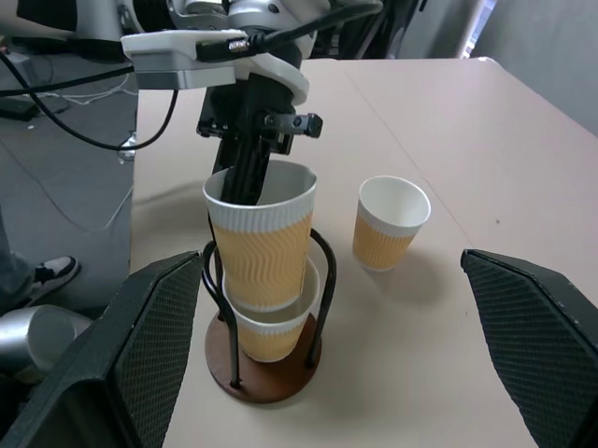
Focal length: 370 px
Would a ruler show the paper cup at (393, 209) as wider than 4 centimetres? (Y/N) Y
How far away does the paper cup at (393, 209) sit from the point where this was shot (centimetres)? The depth is 40.3 centimetres.
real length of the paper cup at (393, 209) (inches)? About 3.9 inches, I think.
